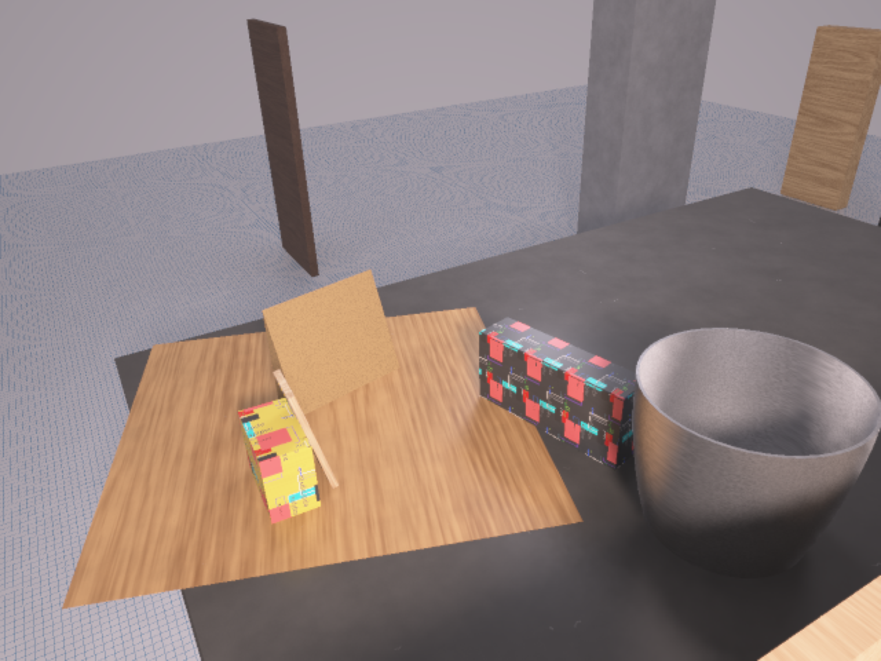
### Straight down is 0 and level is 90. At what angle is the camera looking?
~60 degrees.

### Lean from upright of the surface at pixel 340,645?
~90 degrees.

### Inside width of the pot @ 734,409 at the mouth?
~17 centimetres.

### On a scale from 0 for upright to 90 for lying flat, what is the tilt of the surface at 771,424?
~10 degrees.

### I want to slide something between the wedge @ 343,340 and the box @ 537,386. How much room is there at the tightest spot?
~11 centimetres.

